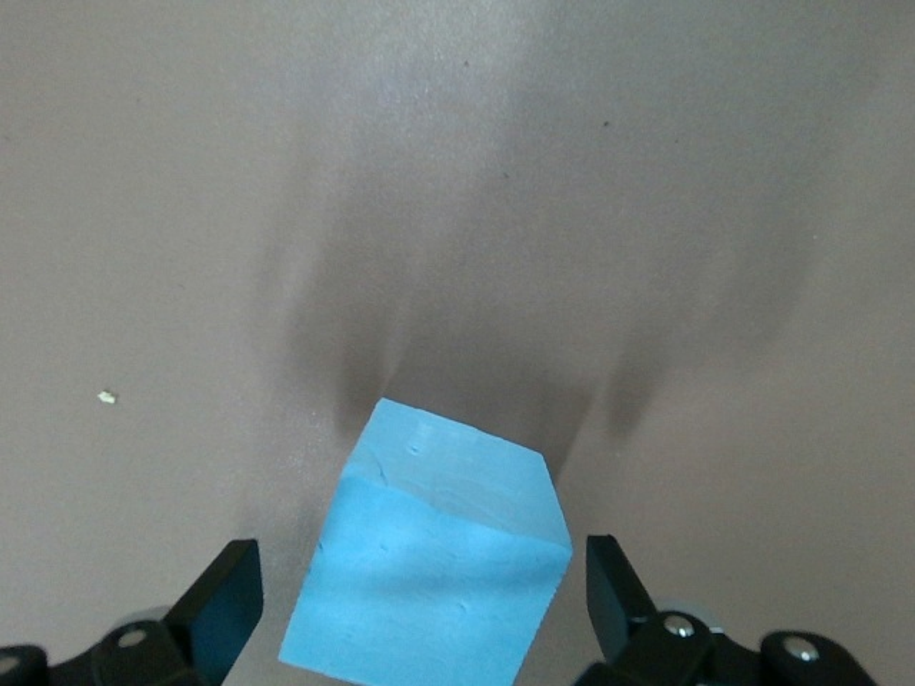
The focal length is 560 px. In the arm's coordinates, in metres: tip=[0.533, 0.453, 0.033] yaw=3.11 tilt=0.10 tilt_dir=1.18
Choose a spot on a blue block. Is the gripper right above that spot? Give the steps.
Blue block: pixel (443, 522)
Going straight down, the gripper lands at: (424, 546)
Offset right in the image ≈ 0.008 m
Offset up in the image ≈ 0.025 m
Image right, in the arm's axes = (cos(yaw), sin(yaw)) = (cos(3.11), sin(3.11)) = (-1.000, 0.032)
Image up, in the arm's axes = (-sin(yaw), cos(yaw)) = (-0.032, -1.000)
Move = offset right × image right + offset up × image up = 0.008 × (-1.000, 0.032) + 0.025 × (-0.032, -1.000) = (-0.009, -0.025) m
Goal = tip + move = (0.533, 0.453) + (-0.009, -0.025) = (0.524, 0.428) m
Distance to move = √((-0.009)² + (-0.025)²) = 0.027 m
Lined up (within 0.02 m)? 0.027 ≥ 0.02, so no
